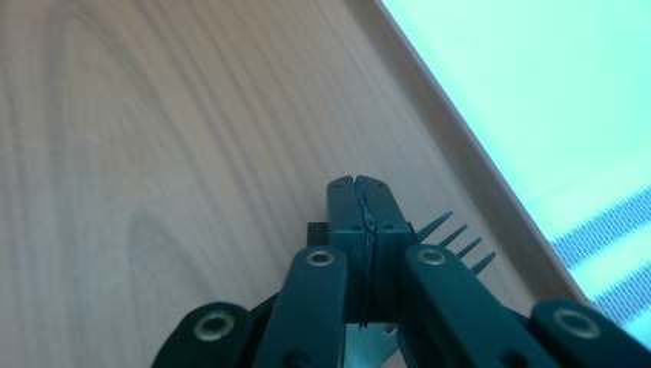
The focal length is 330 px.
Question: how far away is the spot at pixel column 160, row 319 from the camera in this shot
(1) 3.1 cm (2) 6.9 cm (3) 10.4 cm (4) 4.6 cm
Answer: 3

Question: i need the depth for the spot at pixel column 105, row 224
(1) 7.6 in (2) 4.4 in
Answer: 2

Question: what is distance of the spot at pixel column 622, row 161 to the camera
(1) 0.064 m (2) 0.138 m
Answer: 2

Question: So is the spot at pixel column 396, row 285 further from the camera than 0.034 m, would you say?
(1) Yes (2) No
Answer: 1

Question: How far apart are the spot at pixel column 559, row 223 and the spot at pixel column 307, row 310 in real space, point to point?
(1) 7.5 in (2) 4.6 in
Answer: 2

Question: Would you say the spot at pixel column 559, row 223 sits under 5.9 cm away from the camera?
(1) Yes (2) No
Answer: 2

